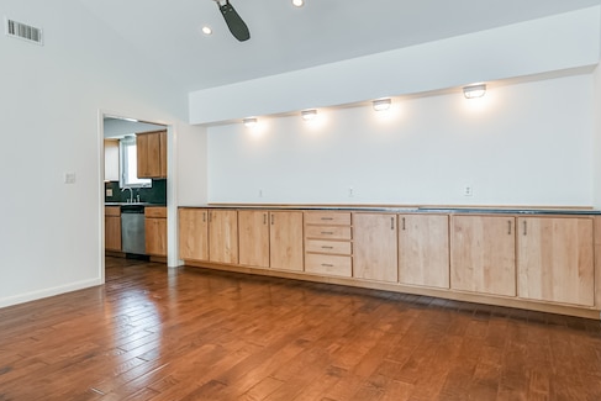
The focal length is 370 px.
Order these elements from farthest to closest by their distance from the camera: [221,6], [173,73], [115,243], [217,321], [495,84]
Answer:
1. [115,243]
2. [173,73]
3. [495,84]
4. [217,321]
5. [221,6]

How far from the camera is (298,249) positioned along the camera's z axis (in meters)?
4.51

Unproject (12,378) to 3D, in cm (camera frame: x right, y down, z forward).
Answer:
(-171, 105, 219)

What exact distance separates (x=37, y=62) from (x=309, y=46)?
290 cm

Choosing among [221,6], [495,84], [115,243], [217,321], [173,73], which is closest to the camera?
[221,6]

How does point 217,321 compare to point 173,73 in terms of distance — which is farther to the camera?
point 173,73

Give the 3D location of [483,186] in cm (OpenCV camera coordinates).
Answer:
(192, -15, 406)

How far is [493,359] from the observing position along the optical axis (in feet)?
8.17

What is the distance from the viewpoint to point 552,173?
375 centimetres

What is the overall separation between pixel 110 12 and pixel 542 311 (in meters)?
5.42

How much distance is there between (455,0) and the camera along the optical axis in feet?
10.9

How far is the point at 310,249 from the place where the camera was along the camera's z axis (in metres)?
4.44

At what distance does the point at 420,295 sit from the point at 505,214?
117cm

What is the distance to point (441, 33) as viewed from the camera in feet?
12.3

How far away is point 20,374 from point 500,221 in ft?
12.4

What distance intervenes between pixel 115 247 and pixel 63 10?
3.80 m

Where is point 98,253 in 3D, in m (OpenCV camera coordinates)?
(-2.42, 0.63, 4.37)

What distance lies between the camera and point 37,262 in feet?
12.4

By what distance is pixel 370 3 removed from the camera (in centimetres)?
348

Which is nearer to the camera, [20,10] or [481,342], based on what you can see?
[481,342]

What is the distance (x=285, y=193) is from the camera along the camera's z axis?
5340 millimetres

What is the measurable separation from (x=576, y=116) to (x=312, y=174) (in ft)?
9.44

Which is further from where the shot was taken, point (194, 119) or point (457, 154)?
point (194, 119)
